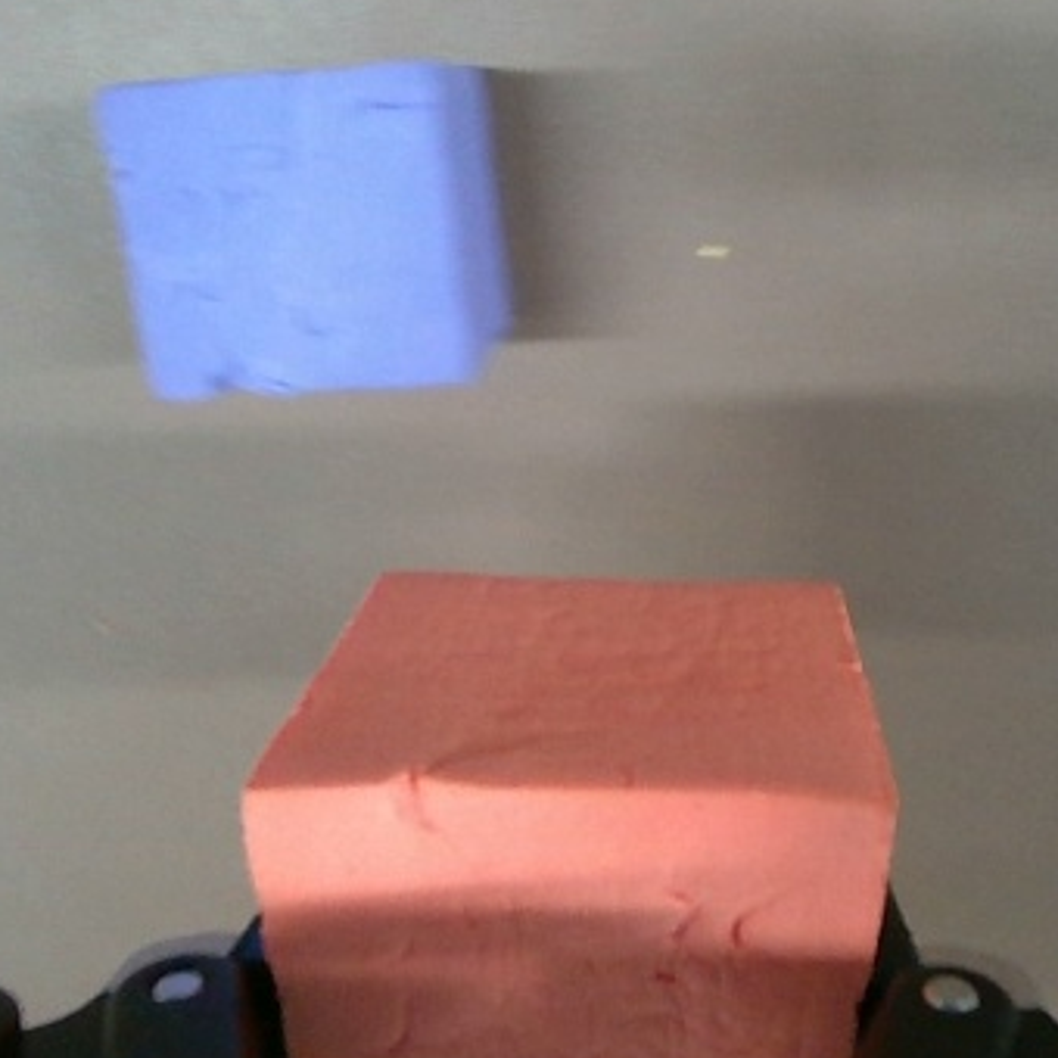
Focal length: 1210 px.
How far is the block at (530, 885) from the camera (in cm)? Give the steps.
True size ≈ 6.0 cm
Edges: (256, 885), (885, 885)
Size in pixels = 885 - 256 = 629 px
Distance = focal length * true size / size in pixels = 1210 * 6.0 / 629 = 11.5 cm
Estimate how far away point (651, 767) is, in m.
0.116
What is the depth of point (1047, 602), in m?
0.305
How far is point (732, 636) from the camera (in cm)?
14.7
